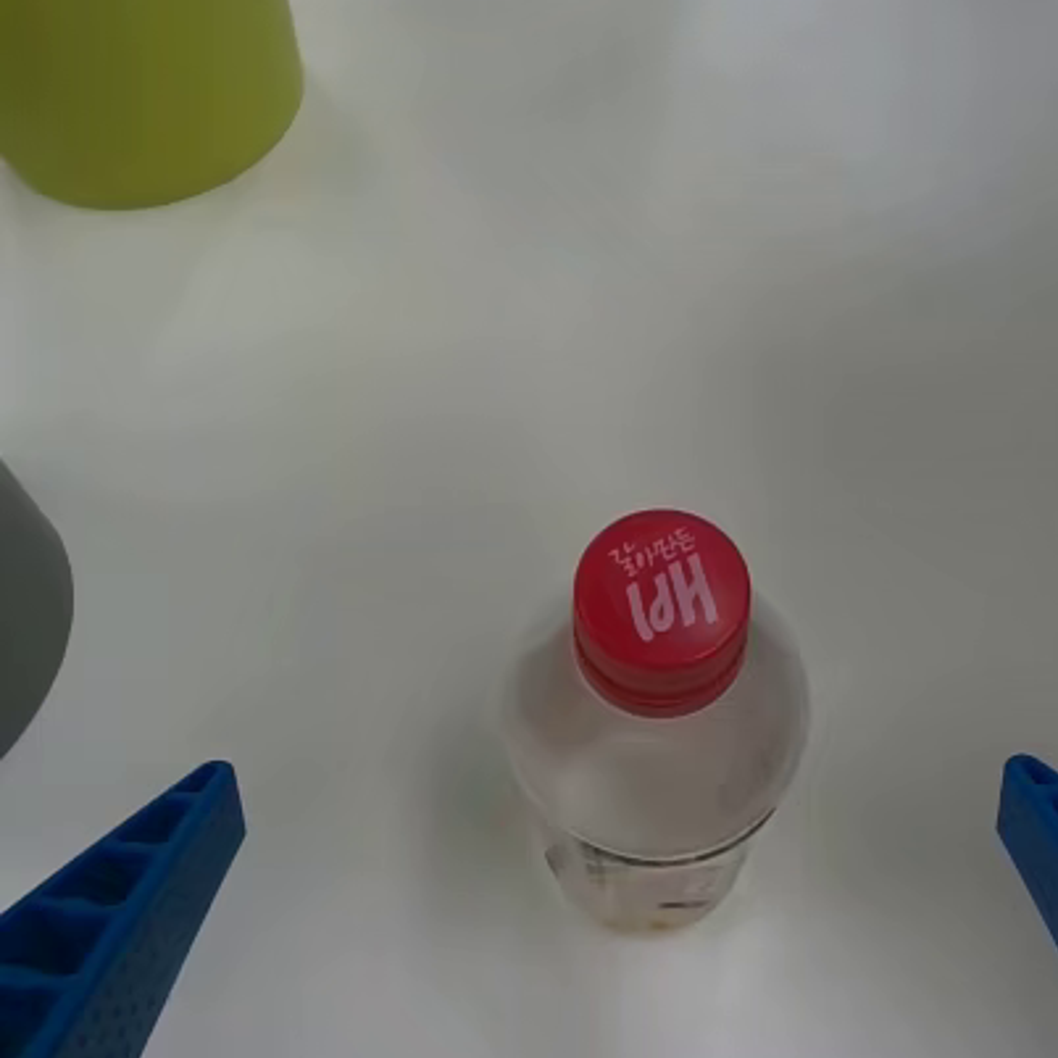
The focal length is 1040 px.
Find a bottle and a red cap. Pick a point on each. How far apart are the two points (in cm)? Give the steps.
Bottle: pixel (646, 743), depth ≈ 19.3 cm
Red cap: pixel (659, 609), depth ≈ 17.0 cm
Gap across the image ≈ 2.8 cm
Depth gap = 19.3 − 17.0 = 2.3 cm
Distance = √(gap across the image² + depth gap²) = √(2.8² + 2.3²) = 3.6 cm
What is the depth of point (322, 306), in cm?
47.2
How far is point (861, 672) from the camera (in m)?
0.385
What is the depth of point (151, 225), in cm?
49.9
